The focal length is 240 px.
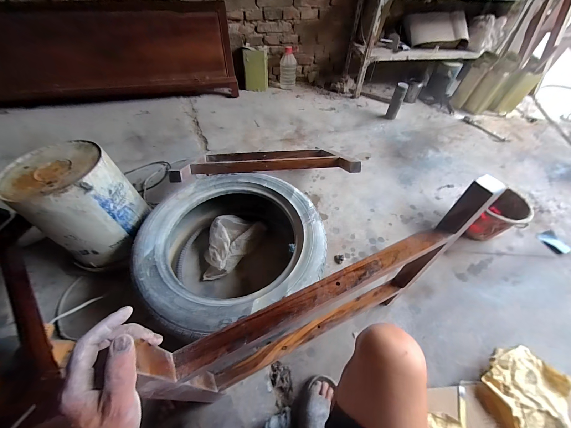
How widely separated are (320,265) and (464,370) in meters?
0.548

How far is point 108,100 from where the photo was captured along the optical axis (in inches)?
56.20

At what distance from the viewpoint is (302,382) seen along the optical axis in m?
0.696

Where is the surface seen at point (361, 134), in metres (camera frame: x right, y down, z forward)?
(0.448, -0.465, 1.411)

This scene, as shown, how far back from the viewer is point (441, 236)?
1.640 feet

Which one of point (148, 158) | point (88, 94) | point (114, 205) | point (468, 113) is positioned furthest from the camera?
point (468, 113)

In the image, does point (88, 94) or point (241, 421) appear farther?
point (88, 94)

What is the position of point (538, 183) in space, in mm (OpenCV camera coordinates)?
(1301, -155, 1239)

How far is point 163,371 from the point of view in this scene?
31.8cm

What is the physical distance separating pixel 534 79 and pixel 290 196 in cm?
184.8

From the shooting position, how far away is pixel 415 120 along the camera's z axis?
1524 millimetres

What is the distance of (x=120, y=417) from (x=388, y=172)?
1.290m

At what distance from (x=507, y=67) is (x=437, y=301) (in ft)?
4.972

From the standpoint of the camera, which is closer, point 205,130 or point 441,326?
point 441,326

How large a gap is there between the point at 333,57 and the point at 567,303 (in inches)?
70.81

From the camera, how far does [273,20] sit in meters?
1.492

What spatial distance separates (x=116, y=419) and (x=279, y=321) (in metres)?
0.223

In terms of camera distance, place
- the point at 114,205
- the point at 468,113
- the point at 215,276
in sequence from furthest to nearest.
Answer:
the point at 468,113 → the point at 215,276 → the point at 114,205

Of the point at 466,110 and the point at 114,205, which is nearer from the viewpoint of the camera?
the point at 114,205

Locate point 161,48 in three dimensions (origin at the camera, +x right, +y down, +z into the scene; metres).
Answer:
(-0.725, -0.968, 1.406)

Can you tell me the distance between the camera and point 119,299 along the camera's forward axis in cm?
96.1

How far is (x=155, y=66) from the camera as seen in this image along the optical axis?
144.1cm

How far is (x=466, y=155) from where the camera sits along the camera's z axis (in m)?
1.348
